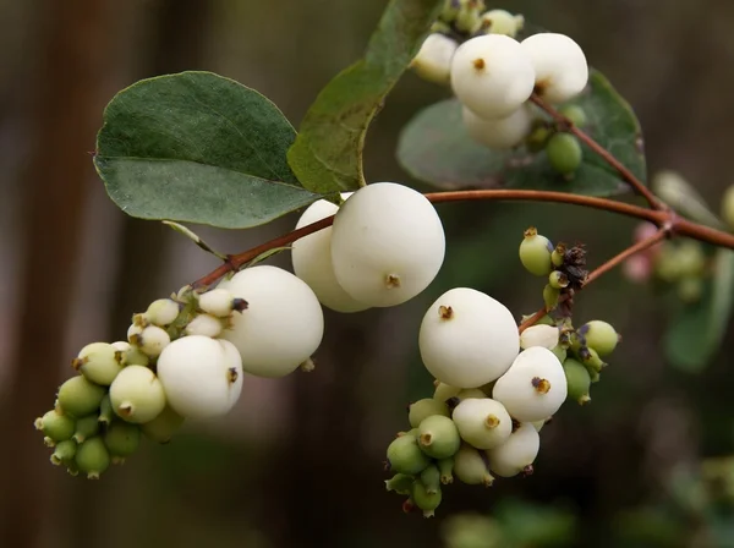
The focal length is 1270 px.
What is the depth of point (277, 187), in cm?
13.6
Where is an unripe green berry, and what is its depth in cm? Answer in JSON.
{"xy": [137, 394], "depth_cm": 11.8}
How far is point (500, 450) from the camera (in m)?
0.129
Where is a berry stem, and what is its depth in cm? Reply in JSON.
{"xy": [601, 153], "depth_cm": 17.1}
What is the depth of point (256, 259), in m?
0.131
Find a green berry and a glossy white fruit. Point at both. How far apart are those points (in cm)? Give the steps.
Green berry: at (536, 253), depth ≈ 13.5 cm
Glossy white fruit: at (387, 244), depth ≈ 12.5 cm
Gap in the image plane ≈ 1.6 cm
Depth gap = 13.5 - 12.5 = 1.0 cm
Straight-line distance = sqrt(gap in the image plane^2 + depth gap^2) = sqrt(1.6^2 + 1.0^2) = 1.9 cm
